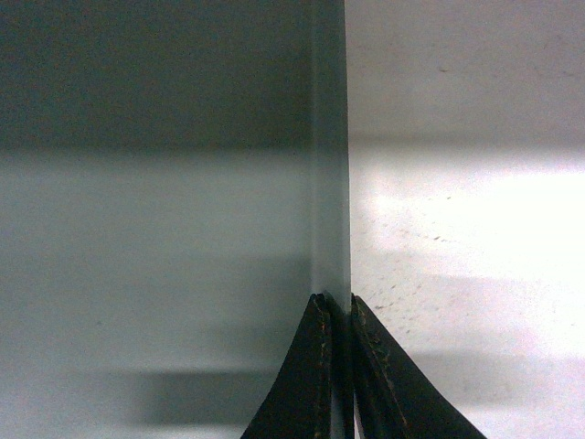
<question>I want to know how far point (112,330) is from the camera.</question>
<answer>4.2in</answer>
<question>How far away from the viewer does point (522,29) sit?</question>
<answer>5.1in</answer>
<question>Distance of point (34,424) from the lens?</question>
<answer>3.9in</answer>
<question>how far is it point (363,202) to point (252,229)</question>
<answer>1.4in</answer>
